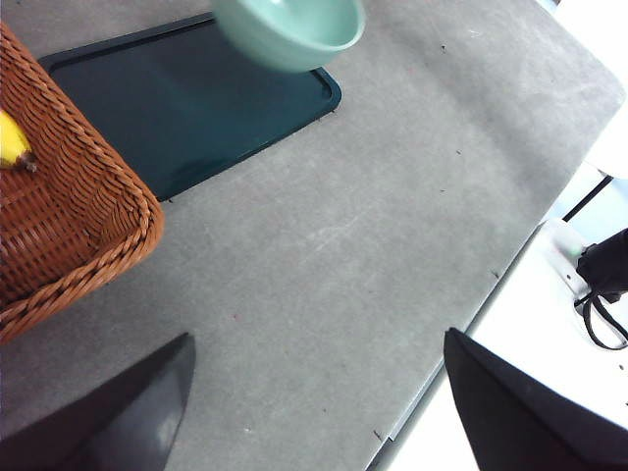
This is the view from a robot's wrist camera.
If this photo were rotated 360 degrees, which side would the dark green tray at (x=173, y=97) be on, right or left?
=> left
To slide the dark green tray at (x=173, y=97) to the nearest side edge of the photo, which way should it move, left or right?
=> left
